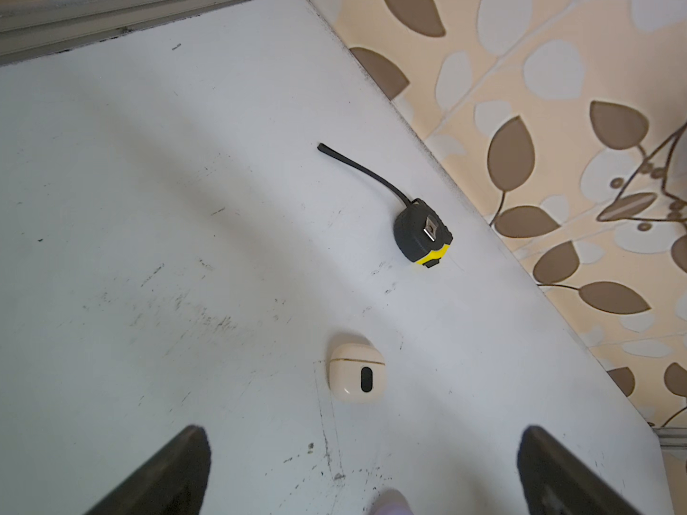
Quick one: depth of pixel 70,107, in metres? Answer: Approximately 0.235 m
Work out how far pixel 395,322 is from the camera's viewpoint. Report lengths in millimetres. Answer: Approximately 335 mm
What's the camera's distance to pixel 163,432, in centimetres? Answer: Approximately 19.6 cm
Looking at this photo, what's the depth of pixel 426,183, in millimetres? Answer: Approximately 477 mm
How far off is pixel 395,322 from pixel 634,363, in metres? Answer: Approximately 0.635 m
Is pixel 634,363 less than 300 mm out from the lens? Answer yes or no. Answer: No
